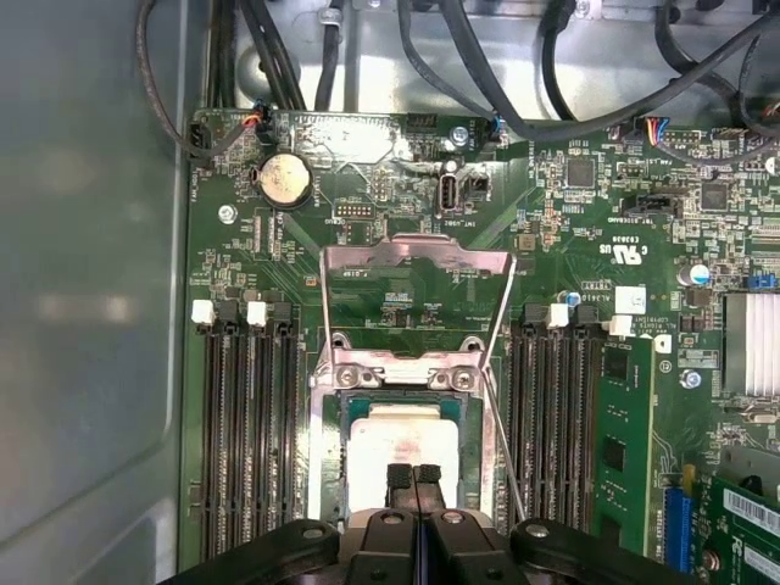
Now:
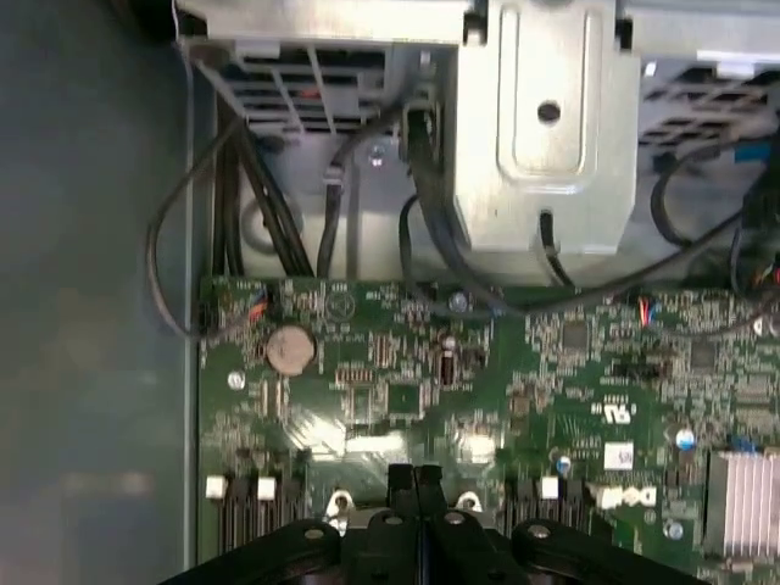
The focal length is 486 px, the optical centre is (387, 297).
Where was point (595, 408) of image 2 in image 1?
[604, 249]
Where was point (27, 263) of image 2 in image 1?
out of view
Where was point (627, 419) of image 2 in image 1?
[637, 261]
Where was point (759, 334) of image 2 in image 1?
[772, 174]
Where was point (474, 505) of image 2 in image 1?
[478, 348]
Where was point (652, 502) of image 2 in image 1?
[667, 350]
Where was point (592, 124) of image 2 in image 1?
out of view
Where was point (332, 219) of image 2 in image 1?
[329, 61]
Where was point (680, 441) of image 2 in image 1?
[695, 277]
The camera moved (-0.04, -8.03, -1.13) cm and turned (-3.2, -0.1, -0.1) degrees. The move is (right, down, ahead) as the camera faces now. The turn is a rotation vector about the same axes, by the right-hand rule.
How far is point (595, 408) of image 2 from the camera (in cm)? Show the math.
In image 1: (604, 249)
Lens distortion: small
Corrected for the turn = (604, 249) rotated by (3.2, 0.1, 0.1) degrees = (607, 222)
Parallax in y = 222 - 408 = -186 px
Pixels from centre = 222 - 297 = -75 px
Depth = (focal length × move down - pixels from centre × move ahead) / parallax = (486 × (-8.03) - (-75) × (-1.13)) / (-186) = (-3902.58 - 84.75) / (-186) = -3987.33 / (-186) = 21.4 cm
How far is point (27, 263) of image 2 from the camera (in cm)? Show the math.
In image 1: out of view, so can't triangulate
Depth ≈ 10.3 cm
